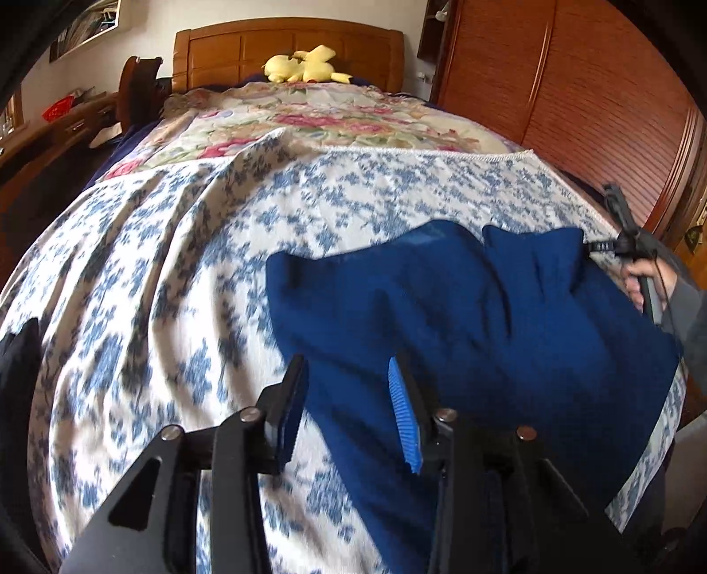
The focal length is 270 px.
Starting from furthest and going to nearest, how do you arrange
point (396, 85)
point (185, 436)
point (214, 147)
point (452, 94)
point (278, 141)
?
point (396, 85) → point (452, 94) → point (214, 147) → point (278, 141) → point (185, 436)

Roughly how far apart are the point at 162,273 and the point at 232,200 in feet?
0.55

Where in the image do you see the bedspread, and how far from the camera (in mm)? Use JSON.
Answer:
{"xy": [154, 273], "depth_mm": 217}

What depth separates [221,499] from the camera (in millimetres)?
38

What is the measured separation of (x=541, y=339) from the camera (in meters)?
0.21

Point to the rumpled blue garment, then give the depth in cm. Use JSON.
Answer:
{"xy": [464, 318], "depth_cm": 22.5}

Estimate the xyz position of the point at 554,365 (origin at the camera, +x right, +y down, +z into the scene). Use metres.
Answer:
(0.183, 0.070, 0.191)

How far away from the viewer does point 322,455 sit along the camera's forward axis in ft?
0.48

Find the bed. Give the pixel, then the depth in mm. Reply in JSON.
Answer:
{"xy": [176, 265], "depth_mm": 231}

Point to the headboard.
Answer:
(287, 43)

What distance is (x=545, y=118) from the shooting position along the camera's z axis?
0.73 metres

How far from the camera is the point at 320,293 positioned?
0.22 m

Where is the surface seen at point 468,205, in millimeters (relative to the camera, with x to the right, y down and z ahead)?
(197, -140, 423)

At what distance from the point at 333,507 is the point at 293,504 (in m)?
0.02

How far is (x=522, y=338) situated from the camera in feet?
0.70

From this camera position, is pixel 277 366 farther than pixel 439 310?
No

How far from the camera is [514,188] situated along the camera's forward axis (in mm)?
525

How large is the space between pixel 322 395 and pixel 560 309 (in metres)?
0.26

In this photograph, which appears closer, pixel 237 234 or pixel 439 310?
pixel 439 310

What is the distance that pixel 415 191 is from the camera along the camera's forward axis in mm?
428

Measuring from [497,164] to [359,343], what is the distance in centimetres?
69.0
